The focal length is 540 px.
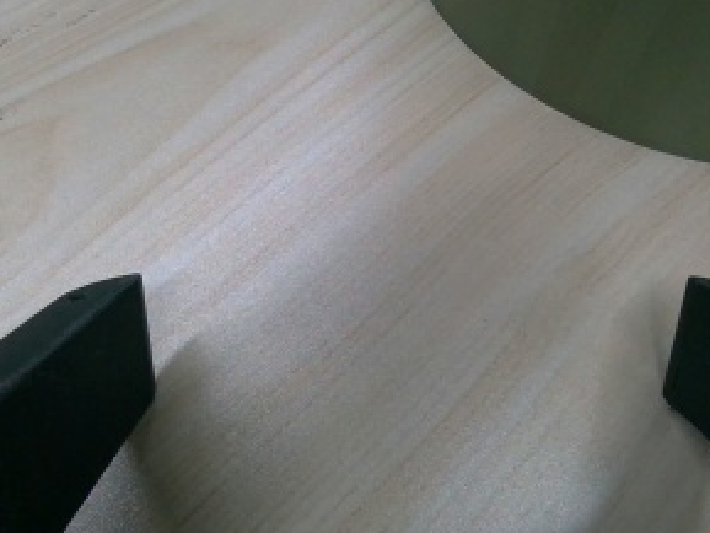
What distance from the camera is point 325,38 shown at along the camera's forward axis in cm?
13.8

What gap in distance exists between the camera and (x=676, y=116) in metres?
0.11

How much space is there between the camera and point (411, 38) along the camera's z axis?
13.7 centimetres

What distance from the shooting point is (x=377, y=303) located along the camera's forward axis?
4.15 inches

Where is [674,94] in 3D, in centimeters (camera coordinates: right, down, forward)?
(6.5, -3.5, 10.7)

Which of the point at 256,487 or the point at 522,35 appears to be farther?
the point at 522,35

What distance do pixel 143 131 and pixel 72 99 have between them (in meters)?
0.02

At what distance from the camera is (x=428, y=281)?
0.11 metres

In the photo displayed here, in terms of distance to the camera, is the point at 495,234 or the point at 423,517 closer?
the point at 423,517

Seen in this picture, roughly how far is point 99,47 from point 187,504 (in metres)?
0.11

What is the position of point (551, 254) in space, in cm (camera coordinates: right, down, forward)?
(4.1, -0.3, 10.9)

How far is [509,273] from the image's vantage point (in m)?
0.11

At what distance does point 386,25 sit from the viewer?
0.14m

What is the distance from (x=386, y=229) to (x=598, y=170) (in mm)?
50

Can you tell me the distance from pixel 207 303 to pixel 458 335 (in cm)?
4.9

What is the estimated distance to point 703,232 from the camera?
0.365 ft

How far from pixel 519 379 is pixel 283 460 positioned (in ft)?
0.15

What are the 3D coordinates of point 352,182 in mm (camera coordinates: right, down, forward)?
(0, -18, 118)

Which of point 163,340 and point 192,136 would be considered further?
point 192,136

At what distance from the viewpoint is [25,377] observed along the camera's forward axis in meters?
0.06

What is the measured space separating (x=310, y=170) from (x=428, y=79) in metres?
0.04
